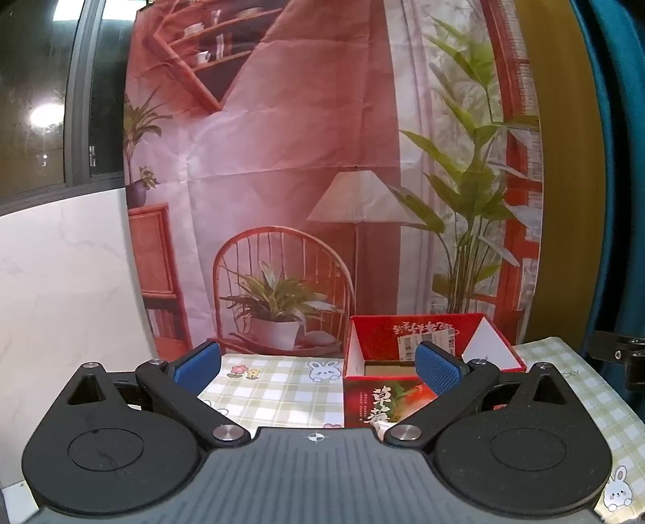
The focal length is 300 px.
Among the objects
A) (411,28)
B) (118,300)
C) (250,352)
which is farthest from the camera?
(118,300)

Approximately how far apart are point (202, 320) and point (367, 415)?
58.4 centimetres

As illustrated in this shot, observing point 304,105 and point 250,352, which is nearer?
point 304,105

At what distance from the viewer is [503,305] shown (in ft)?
2.297

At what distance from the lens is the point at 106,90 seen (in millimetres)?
765

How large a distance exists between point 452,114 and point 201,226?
69.6 centimetres

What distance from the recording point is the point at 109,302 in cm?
89.0

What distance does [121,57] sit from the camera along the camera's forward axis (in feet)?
2.301

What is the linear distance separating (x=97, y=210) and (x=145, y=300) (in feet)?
1.268

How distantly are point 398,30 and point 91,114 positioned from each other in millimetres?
1138

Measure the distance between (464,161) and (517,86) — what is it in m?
0.275

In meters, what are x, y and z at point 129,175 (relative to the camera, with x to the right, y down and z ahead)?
(-0.573, -0.284, 0.729)

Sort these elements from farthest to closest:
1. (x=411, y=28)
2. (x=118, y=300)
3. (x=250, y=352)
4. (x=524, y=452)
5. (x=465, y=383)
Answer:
1. (x=118, y=300)
2. (x=250, y=352)
3. (x=411, y=28)
4. (x=465, y=383)
5. (x=524, y=452)

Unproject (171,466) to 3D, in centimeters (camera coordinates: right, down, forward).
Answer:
(-2.9, 3.9, 4.4)

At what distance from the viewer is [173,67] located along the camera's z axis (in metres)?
0.604

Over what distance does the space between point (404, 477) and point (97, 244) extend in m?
1.141

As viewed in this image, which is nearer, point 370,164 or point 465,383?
point 465,383

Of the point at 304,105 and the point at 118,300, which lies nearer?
the point at 304,105

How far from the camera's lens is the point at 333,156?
635 mm

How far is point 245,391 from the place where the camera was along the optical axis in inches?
23.51

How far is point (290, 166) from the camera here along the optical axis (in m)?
0.657

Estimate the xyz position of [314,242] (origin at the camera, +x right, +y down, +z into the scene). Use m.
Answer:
(-0.008, -0.065, 0.697)

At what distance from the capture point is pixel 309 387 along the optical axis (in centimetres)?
60.7
